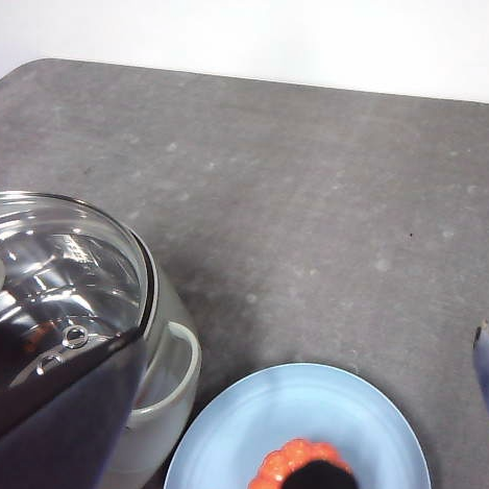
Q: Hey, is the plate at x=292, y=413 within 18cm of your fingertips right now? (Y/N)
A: N
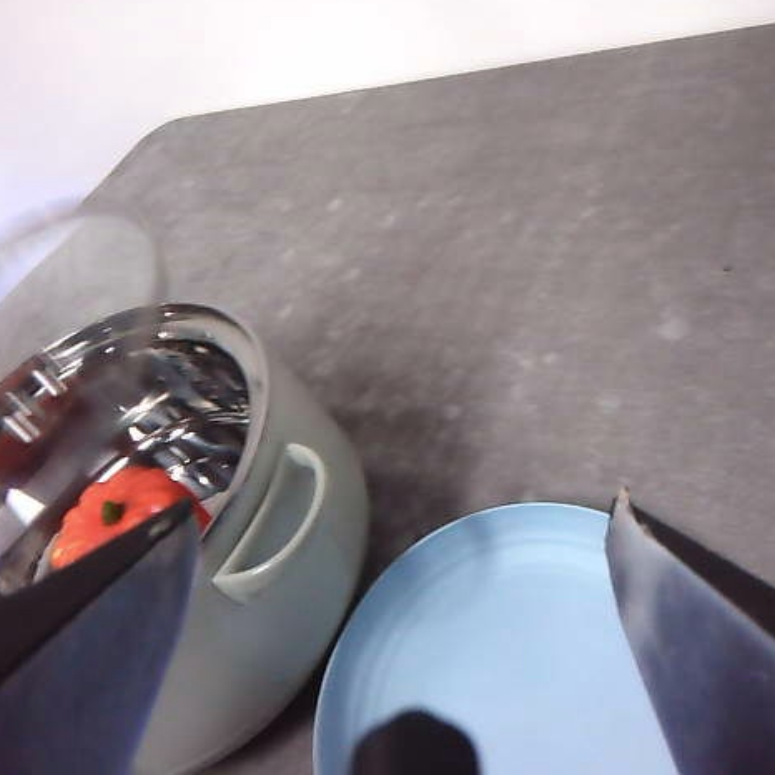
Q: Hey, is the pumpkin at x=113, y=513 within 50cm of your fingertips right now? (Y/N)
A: Y
